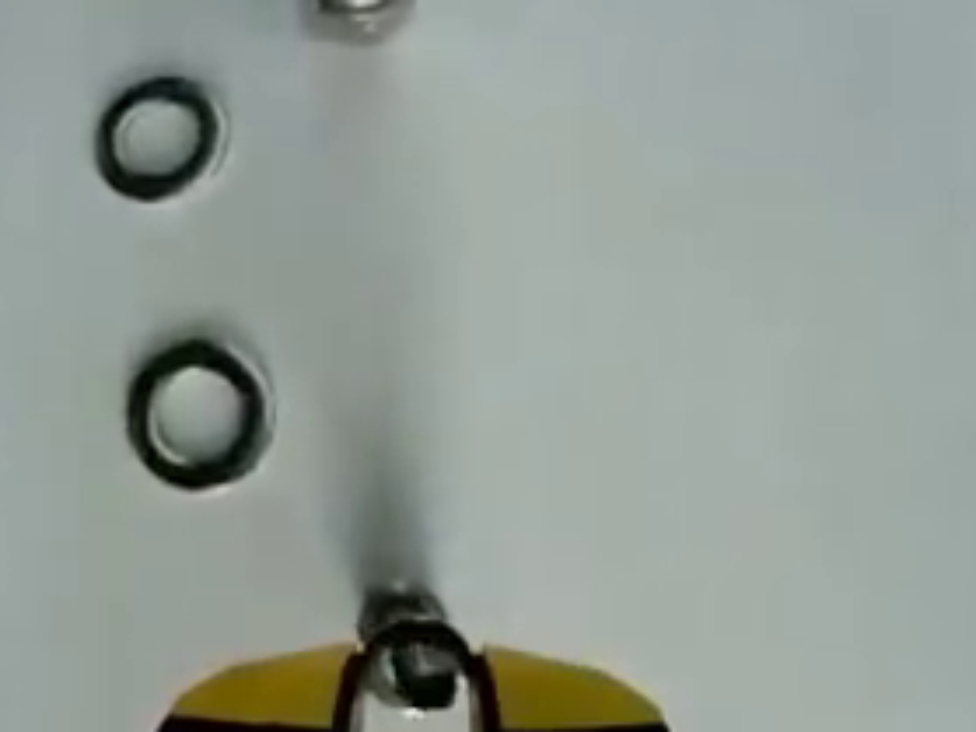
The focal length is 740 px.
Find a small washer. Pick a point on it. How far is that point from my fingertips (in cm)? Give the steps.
Where the fingertips would meet: at (408, 669), depth ~ 12.5 cm
Small washer: at (197, 351), depth ~ 17.1 cm
Forward = object depth - fingertip depth = 17.1 - 12.5 = 4.6 cm
Right of the fingertips ~ -4.8 cm
Down from the fingertips ~ -5.7 cm
Distance = sqrt(forward**2 + right**2 + down**2) = sqrt(4.6**2 + (-4.8)**2 + (-5.7)**2) = 8.8 cm
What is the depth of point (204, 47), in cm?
18.9
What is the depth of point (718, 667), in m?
0.165
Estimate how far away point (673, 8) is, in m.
0.203
